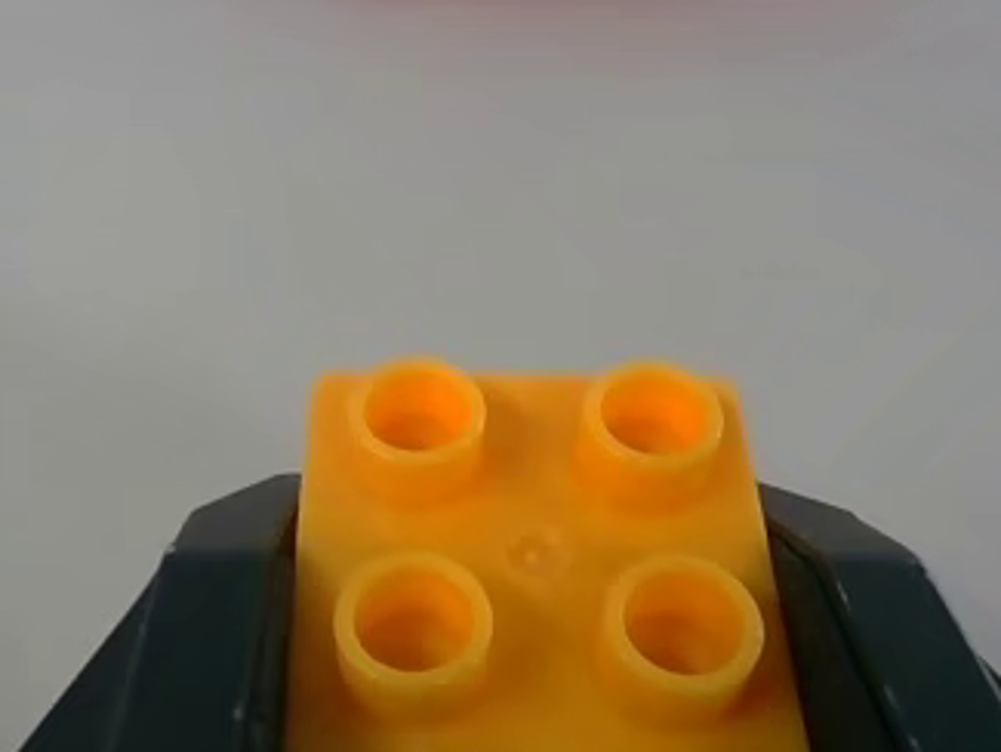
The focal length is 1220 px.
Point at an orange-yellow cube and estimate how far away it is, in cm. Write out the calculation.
Pixel: (540, 654)
Endpoints: (294, 661), (790, 661)
Size in the image = 790 - 294 = 496 px
Real size ≈ 3.1 cm
Depth = focal length · real size / size in the image = 1220 · 3.1 / 496 = 7.6 cm
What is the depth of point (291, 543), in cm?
8.4
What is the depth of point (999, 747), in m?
0.06
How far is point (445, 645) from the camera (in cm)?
7.8
